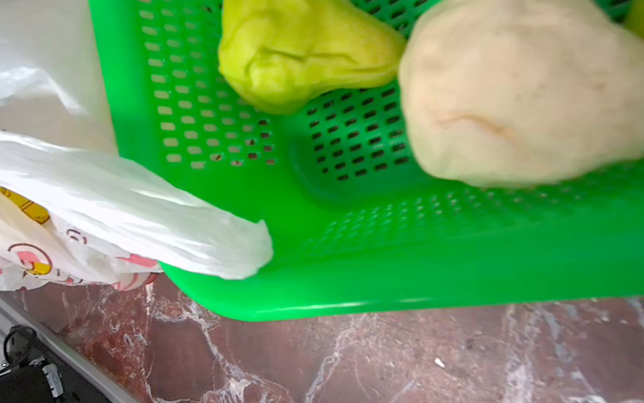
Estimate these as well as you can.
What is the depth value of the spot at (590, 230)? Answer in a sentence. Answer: Its depth is about 0.103 m.
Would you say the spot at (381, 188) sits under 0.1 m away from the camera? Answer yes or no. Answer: no
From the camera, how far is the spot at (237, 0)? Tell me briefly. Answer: Close to 0.179 m.
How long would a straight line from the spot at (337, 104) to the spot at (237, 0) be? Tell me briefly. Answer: 0.077 m or so.
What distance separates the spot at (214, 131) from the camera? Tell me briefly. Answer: Looks like 0.210 m.
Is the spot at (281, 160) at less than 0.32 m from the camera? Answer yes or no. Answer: yes
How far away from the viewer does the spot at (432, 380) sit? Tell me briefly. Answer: Approximately 0.217 m.
